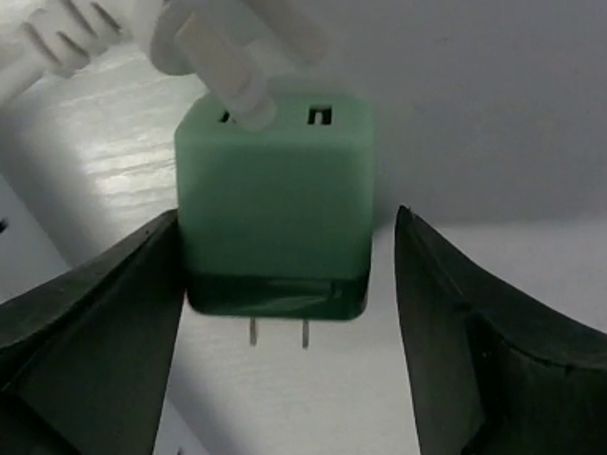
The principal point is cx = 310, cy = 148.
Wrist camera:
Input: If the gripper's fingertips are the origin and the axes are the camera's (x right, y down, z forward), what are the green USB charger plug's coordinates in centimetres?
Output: -0.2, -0.8, -2.5
